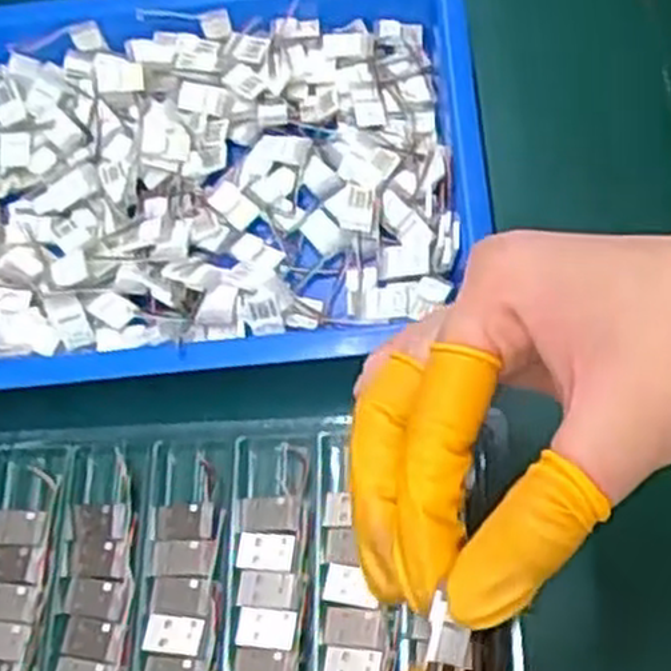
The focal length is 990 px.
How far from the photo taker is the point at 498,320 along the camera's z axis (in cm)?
22.7

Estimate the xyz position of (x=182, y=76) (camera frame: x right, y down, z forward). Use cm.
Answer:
(-6.1, -10.4, 41.1)

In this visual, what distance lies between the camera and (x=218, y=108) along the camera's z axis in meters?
0.40

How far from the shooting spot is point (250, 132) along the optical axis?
1.319ft

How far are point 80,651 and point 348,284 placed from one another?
153 millimetres

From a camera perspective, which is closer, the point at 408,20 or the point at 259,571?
the point at 259,571

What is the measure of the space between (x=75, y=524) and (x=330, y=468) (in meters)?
0.09

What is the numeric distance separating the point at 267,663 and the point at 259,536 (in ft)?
0.13

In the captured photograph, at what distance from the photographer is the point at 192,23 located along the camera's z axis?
16.41 inches

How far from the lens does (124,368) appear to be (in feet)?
1.13

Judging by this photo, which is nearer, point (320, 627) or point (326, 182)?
point (320, 627)

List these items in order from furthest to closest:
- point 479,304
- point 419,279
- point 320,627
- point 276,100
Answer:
1. point 276,100
2. point 419,279
3. point 320,627
4. point 479,304

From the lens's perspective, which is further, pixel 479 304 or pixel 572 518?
pixel 479 304

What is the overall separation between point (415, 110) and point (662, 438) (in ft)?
0.70

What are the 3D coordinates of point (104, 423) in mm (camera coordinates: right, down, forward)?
(-80, 31, 357)

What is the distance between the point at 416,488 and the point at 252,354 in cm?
12.4

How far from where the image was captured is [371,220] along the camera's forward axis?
1.213 ft

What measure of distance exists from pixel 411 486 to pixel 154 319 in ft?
0.54

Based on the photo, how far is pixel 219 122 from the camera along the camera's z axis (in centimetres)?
40.0

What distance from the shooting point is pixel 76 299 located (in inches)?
14.46

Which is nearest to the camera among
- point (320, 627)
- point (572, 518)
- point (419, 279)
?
point (572, 518)

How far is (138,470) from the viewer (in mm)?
346

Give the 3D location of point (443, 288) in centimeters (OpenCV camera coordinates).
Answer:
(3.9, -1.7, 35.6)
